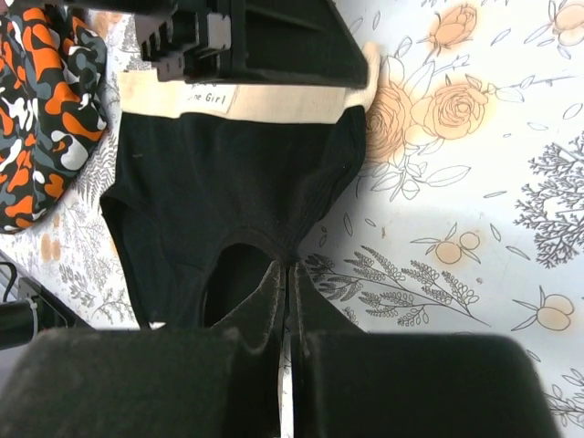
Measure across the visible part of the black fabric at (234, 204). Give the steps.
Physical span ~ 12.6 cm
Endpoints: (232, 120), (237, 300)
Apparent span = sqrt((237 - 232)**2 + (300 - 120)**2) = 180 px
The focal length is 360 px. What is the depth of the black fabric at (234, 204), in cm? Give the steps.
Depth = focal length * physical span / apparent span = 360 * 12.6 / 180 = 25.2 cm
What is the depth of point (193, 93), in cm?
27.4
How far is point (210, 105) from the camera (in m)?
0.265
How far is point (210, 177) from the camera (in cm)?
26.7
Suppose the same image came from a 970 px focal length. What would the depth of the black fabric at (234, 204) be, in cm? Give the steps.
Depth = focal length * physical span / apparent span = 970 * 12.6 / 180 = 67.9 cm
